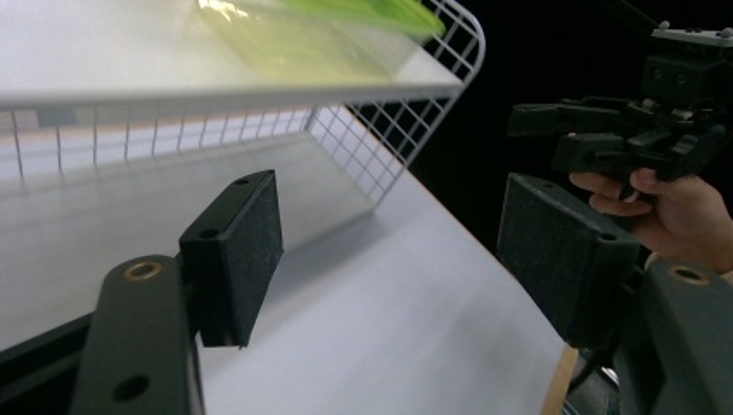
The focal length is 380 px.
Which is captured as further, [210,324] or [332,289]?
[332,289]

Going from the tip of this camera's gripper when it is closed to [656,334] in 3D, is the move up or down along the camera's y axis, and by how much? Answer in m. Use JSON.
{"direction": "down", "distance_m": 0.025}

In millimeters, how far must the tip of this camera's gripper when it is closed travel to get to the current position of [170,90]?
109

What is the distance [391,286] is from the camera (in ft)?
1.44

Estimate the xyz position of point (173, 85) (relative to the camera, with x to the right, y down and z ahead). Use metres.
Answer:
(-0.082, -0.052, 0.159)

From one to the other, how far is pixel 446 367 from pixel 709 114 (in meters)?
0.31

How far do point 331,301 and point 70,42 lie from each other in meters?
0.29

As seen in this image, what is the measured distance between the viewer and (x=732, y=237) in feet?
0.91

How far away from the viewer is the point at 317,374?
322 mm

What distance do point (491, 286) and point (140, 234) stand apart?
17.40 inches

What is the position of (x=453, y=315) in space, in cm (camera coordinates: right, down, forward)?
(10.6, 13.1, 45.8)

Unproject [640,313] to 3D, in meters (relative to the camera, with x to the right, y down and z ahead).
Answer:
(0.049, 0.019, 0.066)

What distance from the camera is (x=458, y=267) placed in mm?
531

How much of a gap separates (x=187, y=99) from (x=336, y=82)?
3.73 inches

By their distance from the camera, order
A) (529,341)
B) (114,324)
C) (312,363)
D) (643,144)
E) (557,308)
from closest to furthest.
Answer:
(114,324) → (557,308) → (643,144) → (312,363) → (529,341)

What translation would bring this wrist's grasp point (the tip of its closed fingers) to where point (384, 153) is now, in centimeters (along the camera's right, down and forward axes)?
(2.4, -8.5, 50.6)

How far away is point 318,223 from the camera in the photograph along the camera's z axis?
429 mm

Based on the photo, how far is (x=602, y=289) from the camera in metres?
0.07

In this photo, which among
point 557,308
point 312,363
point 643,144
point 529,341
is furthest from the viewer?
point 529,341

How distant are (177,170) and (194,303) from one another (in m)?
0.36

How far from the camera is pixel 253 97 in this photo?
190mm

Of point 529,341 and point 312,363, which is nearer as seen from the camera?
point 312,363

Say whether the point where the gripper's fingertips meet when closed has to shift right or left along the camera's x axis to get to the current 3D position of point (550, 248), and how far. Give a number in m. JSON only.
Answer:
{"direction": "right", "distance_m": 0.037}

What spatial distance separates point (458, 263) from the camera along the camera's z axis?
0.54 meters

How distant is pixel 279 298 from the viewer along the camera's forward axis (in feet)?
1.16

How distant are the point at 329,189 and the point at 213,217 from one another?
0.41 metres

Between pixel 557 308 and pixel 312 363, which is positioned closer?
pixel 557 308
